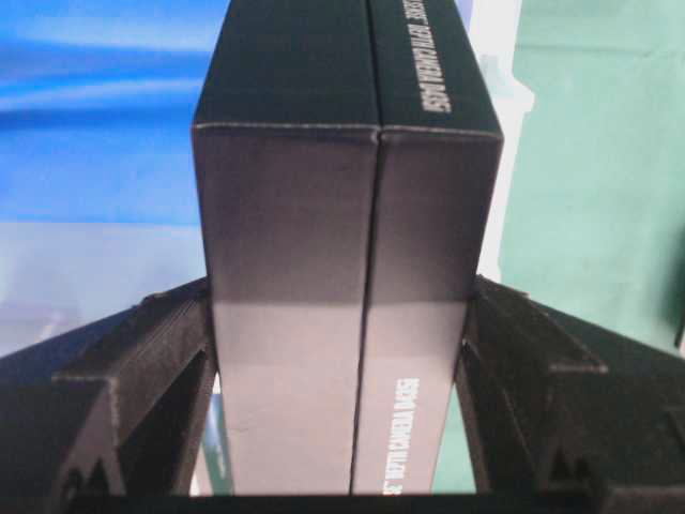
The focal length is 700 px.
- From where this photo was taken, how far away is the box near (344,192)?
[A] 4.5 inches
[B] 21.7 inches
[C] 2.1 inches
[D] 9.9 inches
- [A]
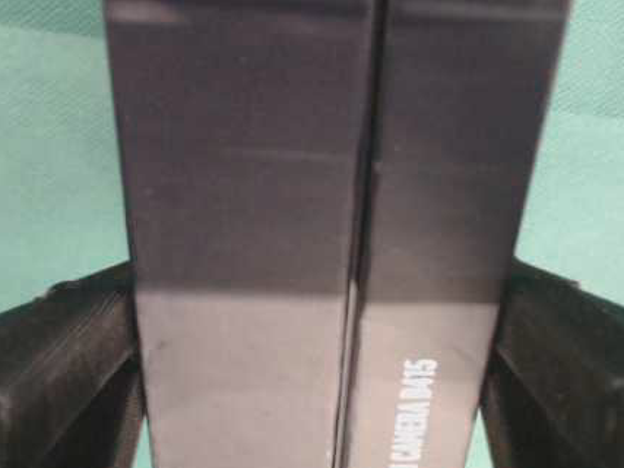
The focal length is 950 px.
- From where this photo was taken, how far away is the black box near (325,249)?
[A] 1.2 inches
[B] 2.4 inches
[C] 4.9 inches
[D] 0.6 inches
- [C]
